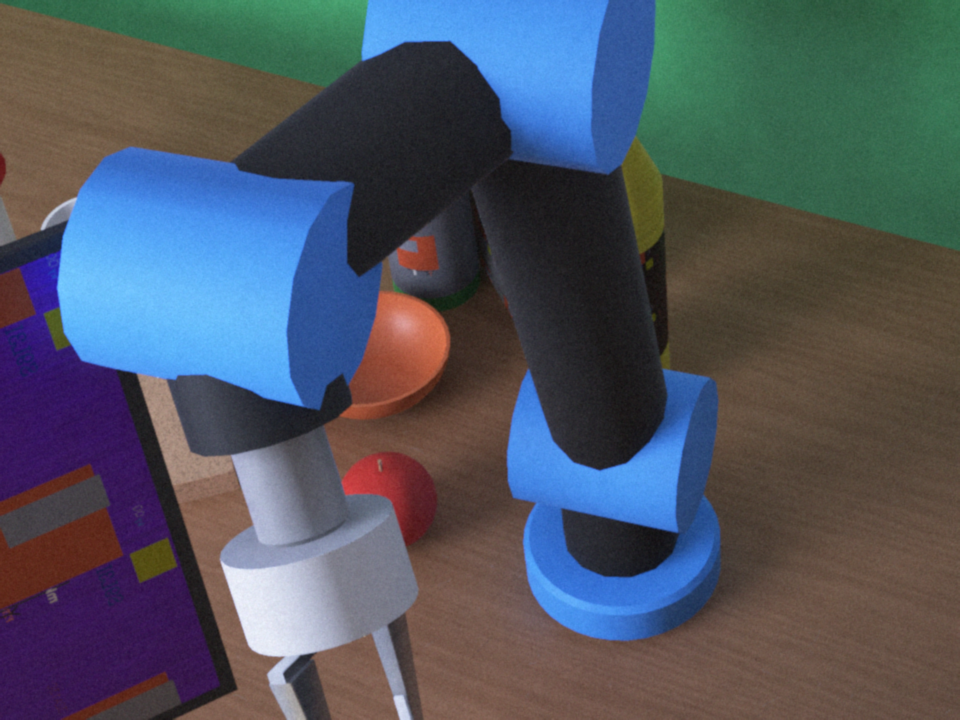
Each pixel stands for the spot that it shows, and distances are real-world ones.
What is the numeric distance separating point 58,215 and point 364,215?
0.683 meters

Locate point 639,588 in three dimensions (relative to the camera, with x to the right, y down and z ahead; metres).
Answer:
(0.104, 0.149, 1.254)

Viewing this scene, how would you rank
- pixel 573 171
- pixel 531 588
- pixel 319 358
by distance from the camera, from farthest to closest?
pixel 531 588, pixel 573 171, pixel 319 358

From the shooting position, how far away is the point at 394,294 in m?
1.468

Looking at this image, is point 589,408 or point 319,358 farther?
point 589,408

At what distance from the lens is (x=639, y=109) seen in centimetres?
91.9

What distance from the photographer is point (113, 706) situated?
1.072 meters

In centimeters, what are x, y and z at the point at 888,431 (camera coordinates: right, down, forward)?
(29.1, 5.1, 137.5)

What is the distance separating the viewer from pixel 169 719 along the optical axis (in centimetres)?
110.2

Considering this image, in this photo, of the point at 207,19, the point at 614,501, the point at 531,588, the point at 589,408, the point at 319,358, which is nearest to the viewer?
the point at 319,358

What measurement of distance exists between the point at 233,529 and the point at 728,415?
366mm

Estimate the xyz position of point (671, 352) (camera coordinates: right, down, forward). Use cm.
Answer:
(14.4, -0.6, 145.1)

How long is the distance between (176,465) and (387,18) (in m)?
0.602

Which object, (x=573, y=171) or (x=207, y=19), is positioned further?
(x=207, y=19)

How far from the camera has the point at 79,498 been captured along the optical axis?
0.962 meters

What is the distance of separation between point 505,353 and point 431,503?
18.9 centimetres

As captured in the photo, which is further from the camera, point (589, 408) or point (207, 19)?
point (207, 19)

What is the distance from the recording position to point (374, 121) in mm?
840

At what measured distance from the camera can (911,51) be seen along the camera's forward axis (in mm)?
1604

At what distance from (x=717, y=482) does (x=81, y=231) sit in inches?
25.49

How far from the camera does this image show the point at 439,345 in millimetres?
1448

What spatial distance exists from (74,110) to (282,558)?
0.980 metres

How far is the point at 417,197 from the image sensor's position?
850 mm
